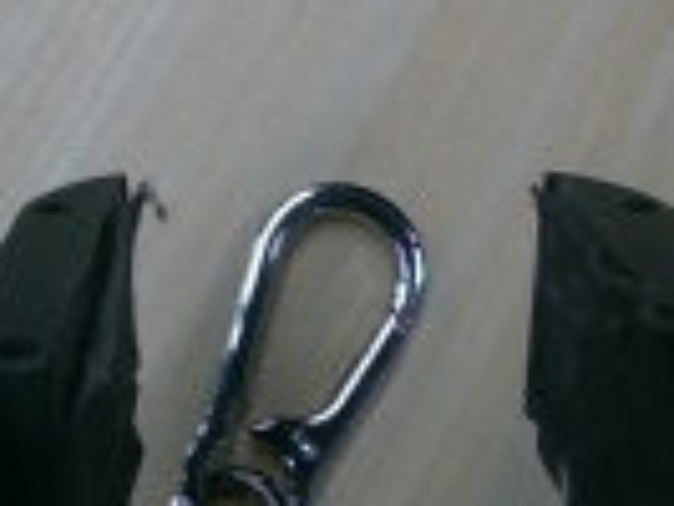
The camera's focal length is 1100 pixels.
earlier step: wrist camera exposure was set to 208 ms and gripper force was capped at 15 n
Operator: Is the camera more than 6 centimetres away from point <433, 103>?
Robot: yes
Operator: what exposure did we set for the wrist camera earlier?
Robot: 208 ms
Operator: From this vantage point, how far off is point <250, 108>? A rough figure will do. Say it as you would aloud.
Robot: fourteen centimetres
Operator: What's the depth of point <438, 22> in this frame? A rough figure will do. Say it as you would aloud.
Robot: fifteen centimetres
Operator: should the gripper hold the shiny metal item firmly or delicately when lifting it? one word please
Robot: firmly
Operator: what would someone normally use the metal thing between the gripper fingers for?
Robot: clipping or hooking things together
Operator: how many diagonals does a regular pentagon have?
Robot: a regular pentagon has five diagonals.
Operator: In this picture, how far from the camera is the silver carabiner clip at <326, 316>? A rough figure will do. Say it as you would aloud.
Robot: fourteen centimetres
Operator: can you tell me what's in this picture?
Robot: a shiny metal carabiner clip lies on a pale, wood-look surface between two dark gripper fingers.
